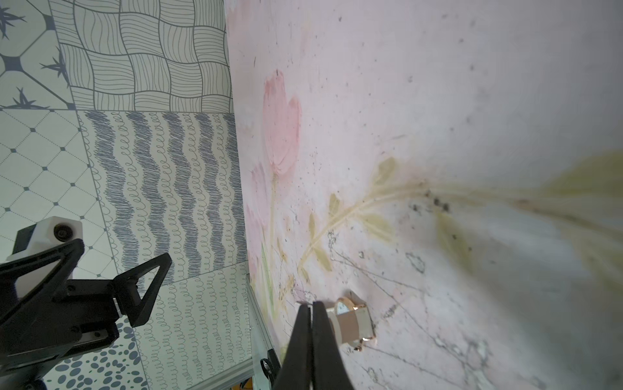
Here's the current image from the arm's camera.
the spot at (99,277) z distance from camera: 438 mm.
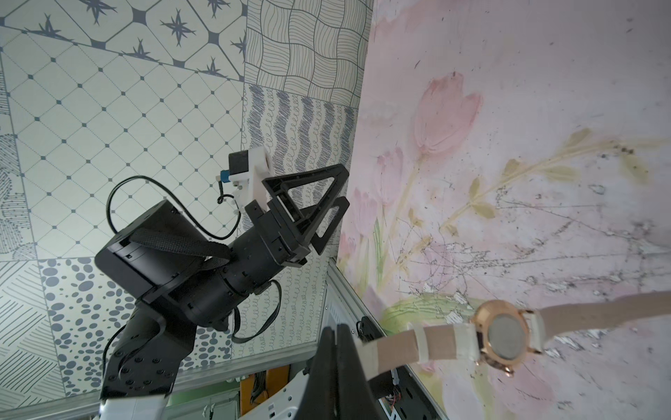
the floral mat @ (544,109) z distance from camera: 230 mm.
